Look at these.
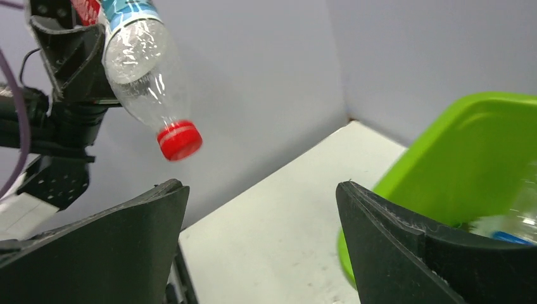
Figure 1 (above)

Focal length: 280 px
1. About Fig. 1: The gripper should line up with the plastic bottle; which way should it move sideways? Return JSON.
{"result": "left"}
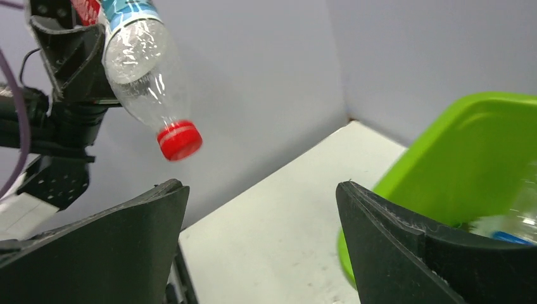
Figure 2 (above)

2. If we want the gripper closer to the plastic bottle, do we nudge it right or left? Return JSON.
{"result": "left"}
